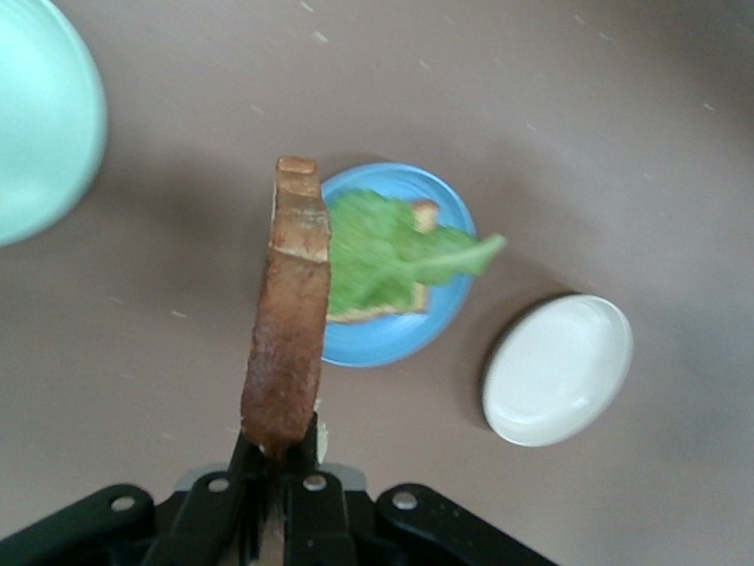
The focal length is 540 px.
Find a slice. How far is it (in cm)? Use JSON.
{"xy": [278, 392], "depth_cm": 12.8}
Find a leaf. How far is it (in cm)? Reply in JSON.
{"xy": [381, 256], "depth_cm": 46.8}
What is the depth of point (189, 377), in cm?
49.8
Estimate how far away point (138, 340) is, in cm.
47.0
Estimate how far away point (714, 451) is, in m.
0.818
